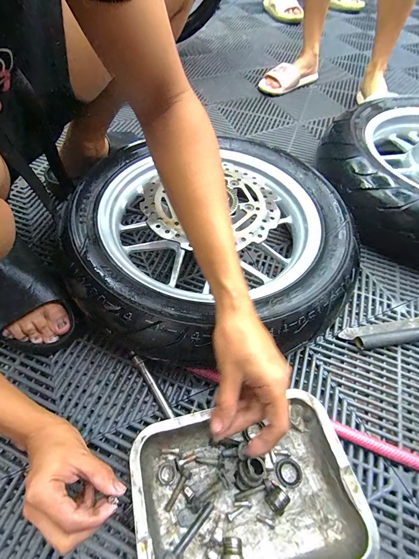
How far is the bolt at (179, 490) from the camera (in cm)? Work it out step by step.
Edges: (187, 470), (167, 512)
True size: about 5.7 cm
Size in the image = sqrt((187 - 167)^2 + (512 - 470)^2) = 47 px
Focal length: about 280 px
Depth = focal length * true size / size in the image = 280 * 5.7 / 47 = 34.0 cm
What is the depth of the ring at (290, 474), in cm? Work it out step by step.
Edges: (288, 457), (288, 487)
True size: about 3.8 cm
Size in the image = 487 - 457 = 30 px
Depth = focal length * true size / size in the image = 280 * 3.8 / 30 = 35.5 cm
